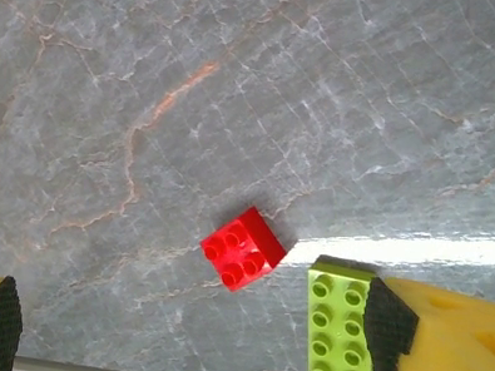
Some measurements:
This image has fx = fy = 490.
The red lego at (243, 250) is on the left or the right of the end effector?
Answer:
right
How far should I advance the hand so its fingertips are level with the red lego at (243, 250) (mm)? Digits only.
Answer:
129
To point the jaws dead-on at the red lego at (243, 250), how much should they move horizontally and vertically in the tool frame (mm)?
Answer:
right: 28 and down: 102
